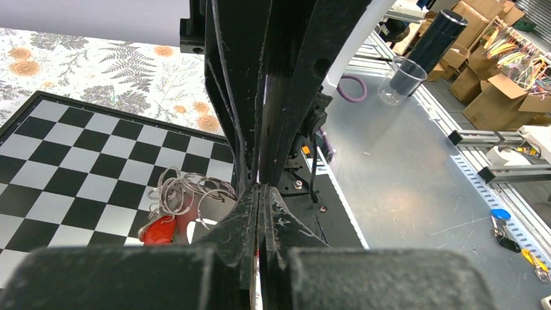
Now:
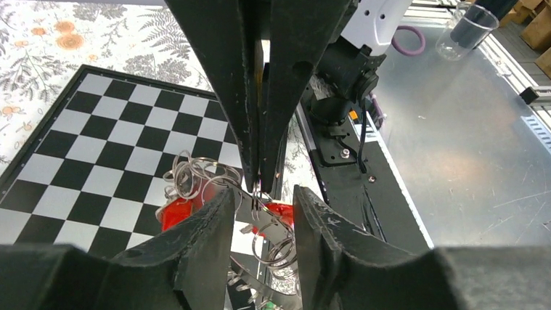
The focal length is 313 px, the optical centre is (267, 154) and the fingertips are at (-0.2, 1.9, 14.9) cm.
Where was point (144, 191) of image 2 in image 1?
[96, 218]
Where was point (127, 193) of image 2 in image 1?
[77, 220]
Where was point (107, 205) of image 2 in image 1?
[53, 233]
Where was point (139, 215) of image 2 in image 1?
[89, 243]
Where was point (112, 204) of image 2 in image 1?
[60, 231]
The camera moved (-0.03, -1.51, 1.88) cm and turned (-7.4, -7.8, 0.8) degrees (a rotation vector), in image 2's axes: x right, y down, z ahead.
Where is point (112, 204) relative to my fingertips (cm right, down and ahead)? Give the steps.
Same point in image 1: (60, 231)
Lens distortion: small, but the shift is too small to rely on once the turn is undone
Estimated depth ≈ 35.0 cm
Right of the camera = (x - centre x) · depth / focal length = (112 - 267) · 35.0 / 313 = -17.3 cm
Down from the camera = (y - centre y) · depth / focal length = (204 - 154) · 35.0 / 313 = 5.6 cm
From the fingertips = (right, down, depth) - fingertips = (-17.3, 5.6, 35.0) - (-0.2, 1.9, 14.9) = (-17.1, 3.7, 20.1) cm
If I closed now, would that point be between the fingertips? no
